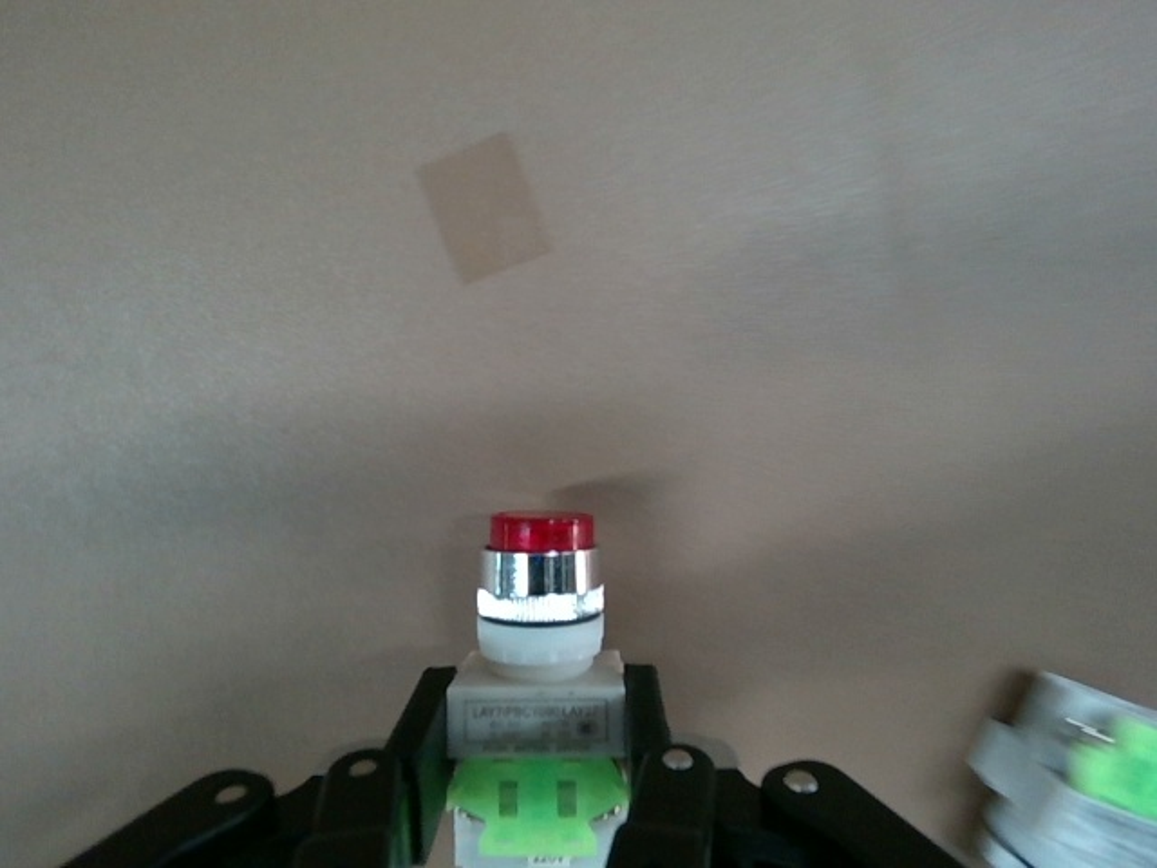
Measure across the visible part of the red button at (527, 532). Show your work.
True size ~ 2.3 cm
Opposite edges: (490, 532), (593, 532)
Apparent size = 593 - 490 = 103 px
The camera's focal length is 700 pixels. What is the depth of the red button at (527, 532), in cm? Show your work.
Depth = focal length * true size / apparent size = 700 * 2.3 / 103 = 15.6 cm
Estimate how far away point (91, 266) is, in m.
0.17
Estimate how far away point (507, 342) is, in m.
0.17
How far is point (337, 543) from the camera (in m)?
0.18
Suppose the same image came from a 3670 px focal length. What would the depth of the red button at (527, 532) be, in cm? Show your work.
Depth = focal length * true size / apparent size = 3670 * 2.3 / 103 = 82.0 cm
